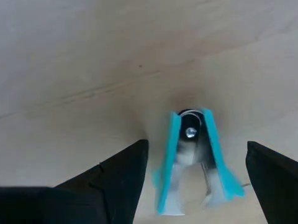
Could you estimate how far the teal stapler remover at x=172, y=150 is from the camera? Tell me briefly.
That's 97 mm.
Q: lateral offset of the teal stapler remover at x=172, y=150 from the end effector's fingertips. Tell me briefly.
12 mm to the left.
